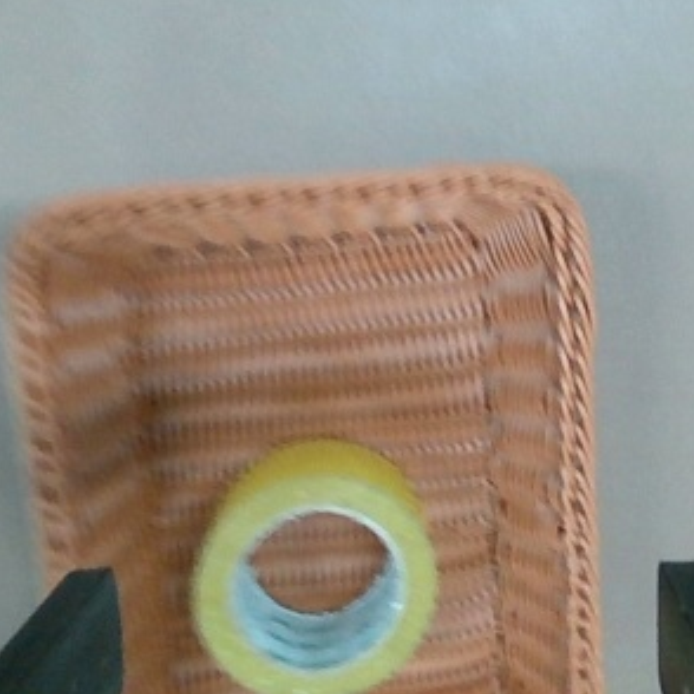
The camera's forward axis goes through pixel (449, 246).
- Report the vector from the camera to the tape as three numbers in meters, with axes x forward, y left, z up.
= (0.429, 0.071, -0.194)
